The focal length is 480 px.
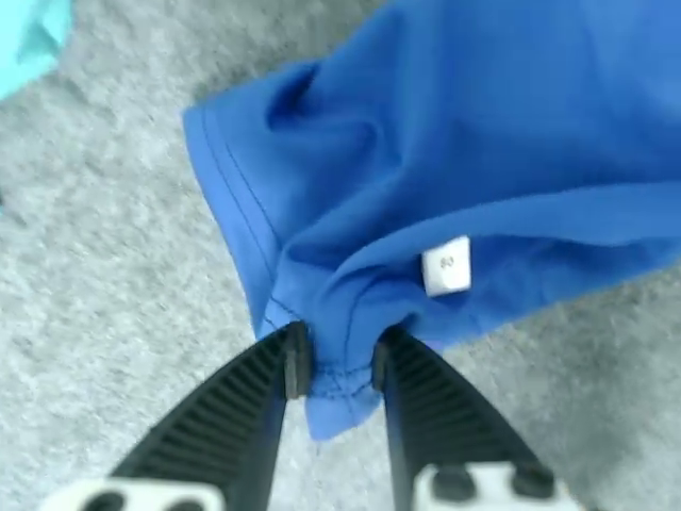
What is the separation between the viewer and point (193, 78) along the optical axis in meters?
0.174

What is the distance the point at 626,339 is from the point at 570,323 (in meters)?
0.026

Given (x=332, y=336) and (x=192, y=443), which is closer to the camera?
(x=192, y=443)

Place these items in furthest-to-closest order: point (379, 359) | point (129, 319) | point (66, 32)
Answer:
point (129, 319), point (66, 32), point (379, 359)

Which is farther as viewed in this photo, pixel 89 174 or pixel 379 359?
pixel 89 174

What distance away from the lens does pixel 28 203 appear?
191 millimetres

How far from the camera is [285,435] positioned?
8.91 inches

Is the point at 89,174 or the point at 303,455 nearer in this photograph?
the point at 89,174

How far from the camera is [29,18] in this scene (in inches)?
5.98

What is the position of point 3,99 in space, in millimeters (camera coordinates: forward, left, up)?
(178, 124, 58)

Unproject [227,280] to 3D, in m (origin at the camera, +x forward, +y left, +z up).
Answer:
(0.201, 0.047, -0.010)

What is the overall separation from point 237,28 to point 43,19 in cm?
6.3

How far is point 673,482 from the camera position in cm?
23.1

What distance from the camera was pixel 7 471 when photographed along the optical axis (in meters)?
0.240

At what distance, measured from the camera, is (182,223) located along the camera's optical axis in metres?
0.193

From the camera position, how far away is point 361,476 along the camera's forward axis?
0.233 metres

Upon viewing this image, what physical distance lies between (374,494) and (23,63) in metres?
0.231

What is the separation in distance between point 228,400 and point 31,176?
0.144 m

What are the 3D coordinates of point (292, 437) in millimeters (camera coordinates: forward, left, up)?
(227, 22, -85)

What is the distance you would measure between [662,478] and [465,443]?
8.24 inches

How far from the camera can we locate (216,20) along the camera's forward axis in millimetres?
167

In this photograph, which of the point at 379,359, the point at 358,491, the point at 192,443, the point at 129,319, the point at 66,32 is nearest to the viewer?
the point at 192,443

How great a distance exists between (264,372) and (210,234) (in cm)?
9.8
